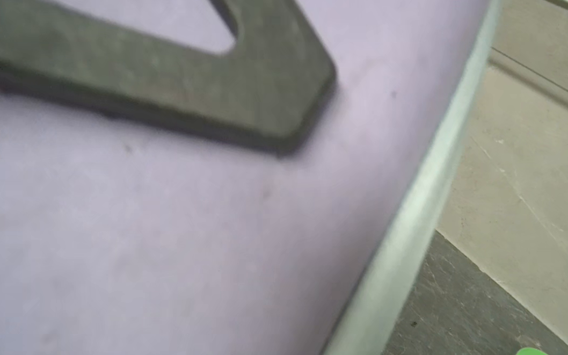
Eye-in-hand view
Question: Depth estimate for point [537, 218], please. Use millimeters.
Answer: From where the picture was taken, point [537, 218] is about 417 mm away.

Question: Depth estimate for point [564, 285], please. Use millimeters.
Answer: From where the picture was taken, point [564, 285] is about 400 mm away.

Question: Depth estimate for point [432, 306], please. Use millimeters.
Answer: From where the picture was taken, point [432, 306] is about 382 mm away.

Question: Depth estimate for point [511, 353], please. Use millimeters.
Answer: From where the picture was taken, point [511, 353] is about 353 mm away.

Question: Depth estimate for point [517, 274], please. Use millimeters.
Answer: From where the picture was taken, point [517, 274] is about 440 mm away.

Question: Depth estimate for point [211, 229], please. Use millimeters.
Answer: From where the picture was taken, point [211, 229] is about 58 mm away.

